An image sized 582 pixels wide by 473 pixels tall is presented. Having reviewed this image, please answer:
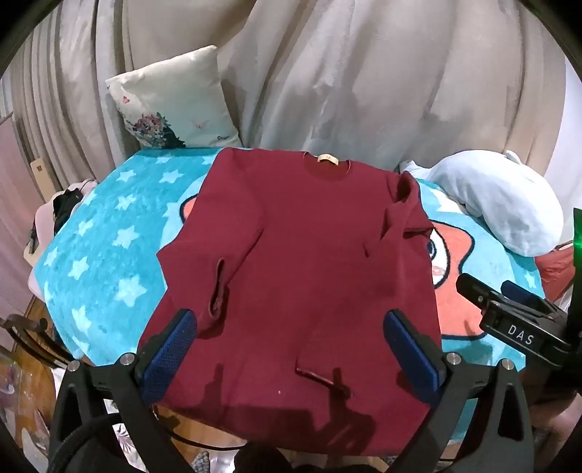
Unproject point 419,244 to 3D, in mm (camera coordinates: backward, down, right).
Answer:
(-302, -1, 198)

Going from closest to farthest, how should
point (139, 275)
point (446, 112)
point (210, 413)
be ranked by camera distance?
point (210, 413) → point (139, 275) → point (446, 112)

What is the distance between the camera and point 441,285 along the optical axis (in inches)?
10.99

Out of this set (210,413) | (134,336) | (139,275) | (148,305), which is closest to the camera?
(210,413)

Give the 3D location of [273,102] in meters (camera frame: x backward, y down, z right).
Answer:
(-0.450, -0.337, -0.039)

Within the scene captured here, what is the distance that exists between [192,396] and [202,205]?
252 mm

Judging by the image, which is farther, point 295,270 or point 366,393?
point 295,270

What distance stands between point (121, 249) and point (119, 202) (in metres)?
0.147

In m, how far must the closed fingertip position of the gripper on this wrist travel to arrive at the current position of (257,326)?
0.108

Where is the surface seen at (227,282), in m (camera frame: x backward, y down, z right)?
(-0.245, 0.043, -0.071)

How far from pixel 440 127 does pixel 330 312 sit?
0.503m

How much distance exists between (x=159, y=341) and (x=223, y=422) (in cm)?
15.0

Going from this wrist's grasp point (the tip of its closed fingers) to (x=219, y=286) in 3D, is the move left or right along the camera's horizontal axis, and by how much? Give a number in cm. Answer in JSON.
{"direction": "left", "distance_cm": 7.3}

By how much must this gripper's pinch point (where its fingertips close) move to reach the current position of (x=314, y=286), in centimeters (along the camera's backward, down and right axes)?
(-12.5, 1.3, 2.8)

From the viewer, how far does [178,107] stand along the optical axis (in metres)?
0.375

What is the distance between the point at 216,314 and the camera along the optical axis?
201 millimetres

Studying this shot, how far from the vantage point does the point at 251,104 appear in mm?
455

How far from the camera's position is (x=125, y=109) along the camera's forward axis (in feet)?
1.208

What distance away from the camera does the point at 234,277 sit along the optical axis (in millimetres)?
255

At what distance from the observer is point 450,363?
0.191 feet

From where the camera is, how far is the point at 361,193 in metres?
0.382

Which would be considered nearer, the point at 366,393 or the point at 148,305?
the point at 366,393

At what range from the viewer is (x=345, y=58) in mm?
330

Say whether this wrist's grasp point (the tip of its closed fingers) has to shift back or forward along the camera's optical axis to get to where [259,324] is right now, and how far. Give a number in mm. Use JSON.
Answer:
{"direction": "forward", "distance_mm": 91}

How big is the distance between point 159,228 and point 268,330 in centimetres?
24.9

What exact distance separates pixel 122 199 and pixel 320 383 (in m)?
0.485

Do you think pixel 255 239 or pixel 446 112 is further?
pixel 446 112
